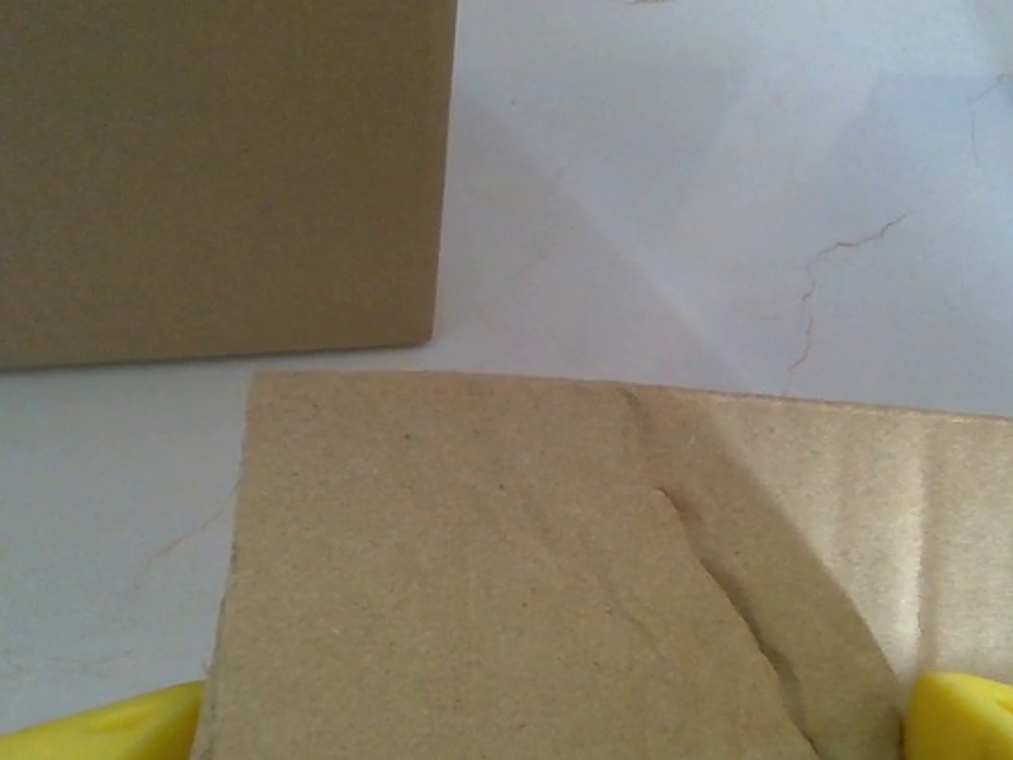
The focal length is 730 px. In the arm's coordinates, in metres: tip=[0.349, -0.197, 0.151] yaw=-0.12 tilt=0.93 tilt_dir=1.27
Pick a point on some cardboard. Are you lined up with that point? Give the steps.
Cardboard: pixel (523, 615)
Where the gripper would land if lowered straight down: (570, 716)
Offset right in the picture ≈ -0.010 m
Offset up in the picture ≈ 0.008 m
Picture right, in the arm's axes = (cos(yaw), sin(yaw)) = (cos(-0.12), sin(-0.12)) = (0.993, -0.120)
Picture up, in the arm's axes = (-sin(yaw), cos(yaw)) = (0.120, 0.993)
Move = offset right × picture right + offset up × picture up = -0.010 × (0.993, -0.120) + 0.008 × (0.120, 0.993) = (-0.009, 0.009) m
New position = tip + move = (0.349, -0.197) + (-0.009, 0.009) = (0.340, -0.188) m
Distance to move = √((-0.009)² + 0.009²) = 0.013 m
Lined up (within 0.02 m)? 0.013 < 0.02, so yes
